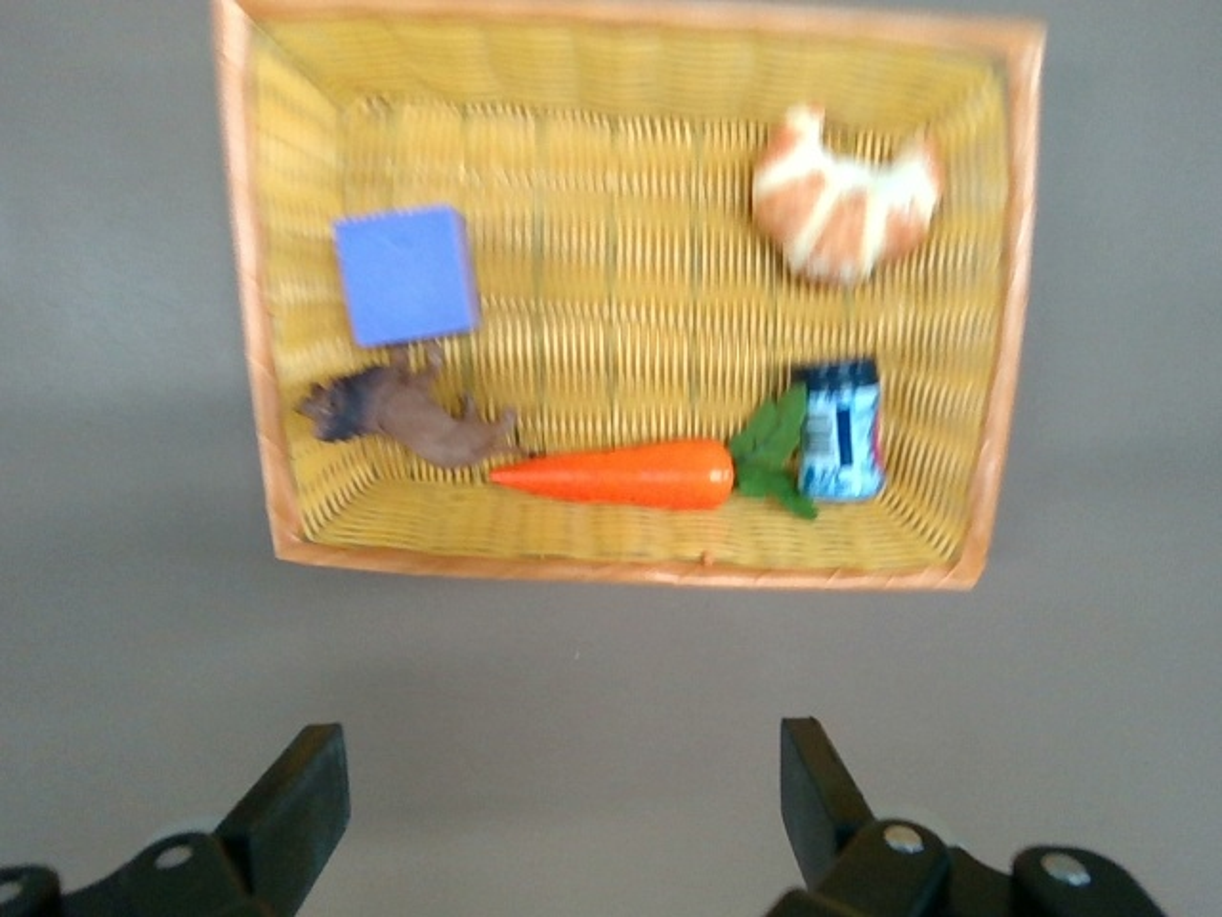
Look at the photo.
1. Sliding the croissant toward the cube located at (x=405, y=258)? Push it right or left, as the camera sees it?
left
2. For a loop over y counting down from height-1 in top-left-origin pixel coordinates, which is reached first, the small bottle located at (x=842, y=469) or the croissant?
the small bottle
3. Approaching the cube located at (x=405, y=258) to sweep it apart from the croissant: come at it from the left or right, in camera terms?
right
